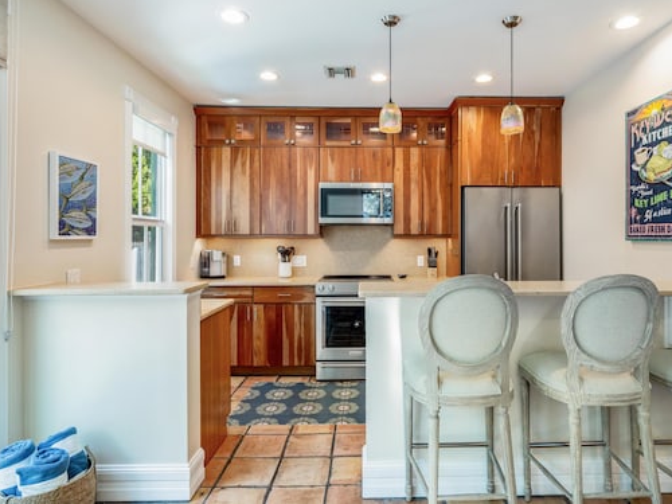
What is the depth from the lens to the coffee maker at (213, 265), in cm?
425.8
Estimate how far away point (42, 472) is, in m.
1.68
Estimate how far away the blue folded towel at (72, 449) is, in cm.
187.8
